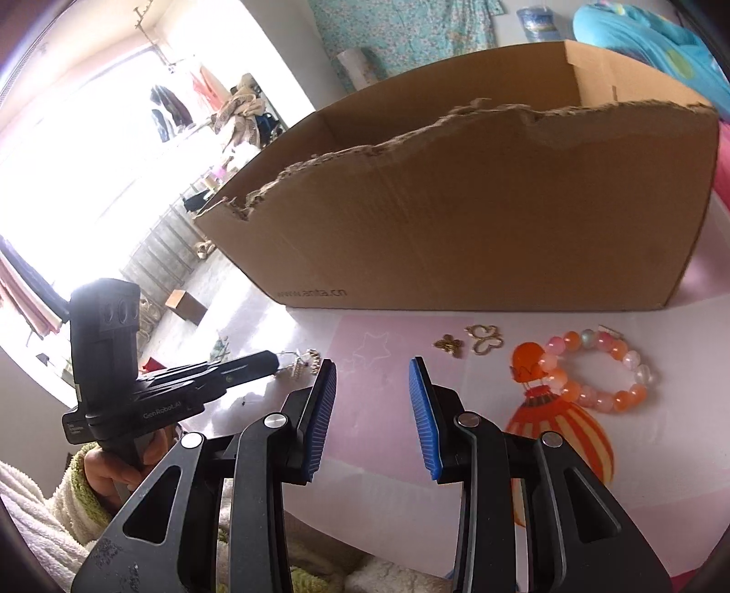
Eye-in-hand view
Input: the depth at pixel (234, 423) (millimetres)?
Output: 194 mm
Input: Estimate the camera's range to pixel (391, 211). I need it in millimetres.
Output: 121 mm
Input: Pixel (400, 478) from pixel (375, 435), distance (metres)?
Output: 0.03 m
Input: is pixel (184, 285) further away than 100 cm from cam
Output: yes
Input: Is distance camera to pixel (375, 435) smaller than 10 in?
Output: yes
